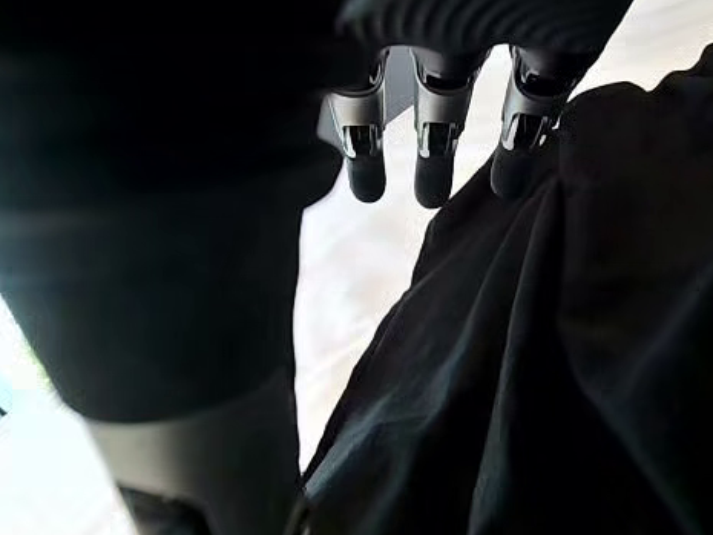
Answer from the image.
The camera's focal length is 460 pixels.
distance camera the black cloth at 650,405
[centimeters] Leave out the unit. 13.9
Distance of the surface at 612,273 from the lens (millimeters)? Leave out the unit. 189
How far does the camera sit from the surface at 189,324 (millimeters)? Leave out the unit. 64
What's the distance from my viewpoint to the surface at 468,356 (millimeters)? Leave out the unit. 202
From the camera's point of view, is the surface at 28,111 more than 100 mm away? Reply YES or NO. NO.
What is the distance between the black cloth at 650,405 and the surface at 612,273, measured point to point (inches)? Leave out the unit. 2.6
